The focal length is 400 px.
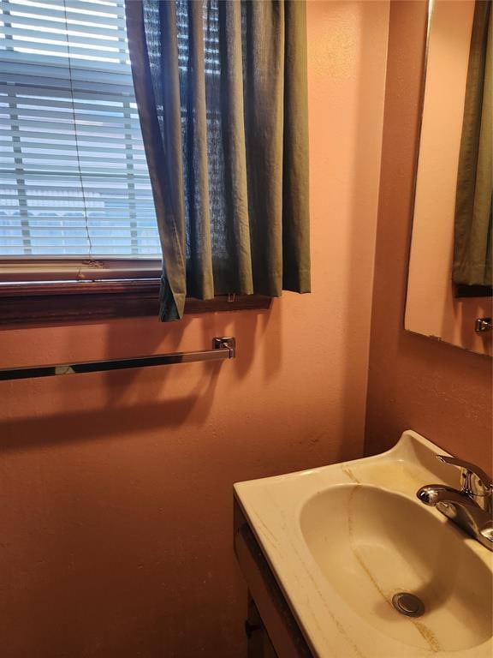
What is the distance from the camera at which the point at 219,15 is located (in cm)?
83

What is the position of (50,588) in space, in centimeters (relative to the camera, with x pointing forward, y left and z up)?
(104, 51, -67)

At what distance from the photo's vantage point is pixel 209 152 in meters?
0.87

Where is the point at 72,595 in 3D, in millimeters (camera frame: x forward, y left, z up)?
(1067, 461, -704)

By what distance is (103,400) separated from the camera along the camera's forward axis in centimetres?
99

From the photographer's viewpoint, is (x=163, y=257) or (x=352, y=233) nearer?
(x=163, y=257)

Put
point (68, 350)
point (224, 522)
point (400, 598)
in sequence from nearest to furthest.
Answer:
point (400, 598) → point (68, 350) → point (224, 522)

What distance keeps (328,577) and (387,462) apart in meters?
0.33

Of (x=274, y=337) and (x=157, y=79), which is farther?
(x=274, y=337)

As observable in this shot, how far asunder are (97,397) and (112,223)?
1.38 feet

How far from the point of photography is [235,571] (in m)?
1.23

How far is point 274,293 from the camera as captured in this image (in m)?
0.94

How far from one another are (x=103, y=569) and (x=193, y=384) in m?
0.56

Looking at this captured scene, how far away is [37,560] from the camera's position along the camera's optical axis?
1016 mm

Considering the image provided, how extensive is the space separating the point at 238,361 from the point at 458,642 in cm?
70

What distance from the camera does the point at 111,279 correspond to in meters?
0.94

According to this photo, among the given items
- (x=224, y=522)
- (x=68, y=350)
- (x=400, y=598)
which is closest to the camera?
(x=400, y=598)

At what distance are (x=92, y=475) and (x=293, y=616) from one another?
1.97 feet

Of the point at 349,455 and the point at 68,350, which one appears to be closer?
the point at 68,350

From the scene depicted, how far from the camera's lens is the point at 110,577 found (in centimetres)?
109

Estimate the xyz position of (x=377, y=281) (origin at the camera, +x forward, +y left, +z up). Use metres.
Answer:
(1.12, -0.37, 0.13)

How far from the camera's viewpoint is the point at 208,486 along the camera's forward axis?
3.72 ft

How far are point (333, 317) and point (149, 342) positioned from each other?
510 millimetres
